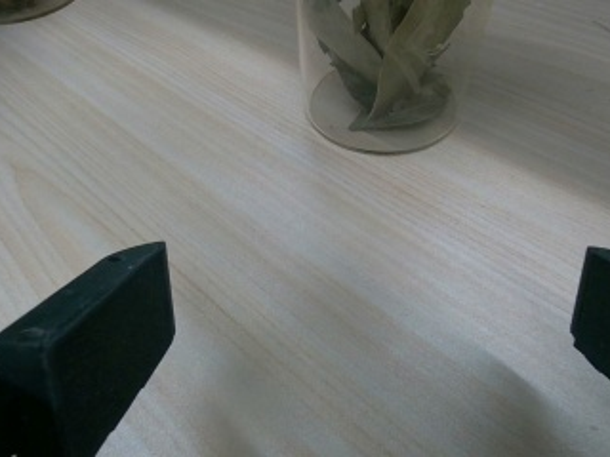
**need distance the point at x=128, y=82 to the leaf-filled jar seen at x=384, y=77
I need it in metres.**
0.122 m

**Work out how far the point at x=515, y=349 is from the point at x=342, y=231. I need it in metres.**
0.062 m

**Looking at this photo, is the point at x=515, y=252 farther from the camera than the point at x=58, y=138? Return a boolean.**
False

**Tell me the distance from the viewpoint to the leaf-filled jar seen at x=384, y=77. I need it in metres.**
0.140 m

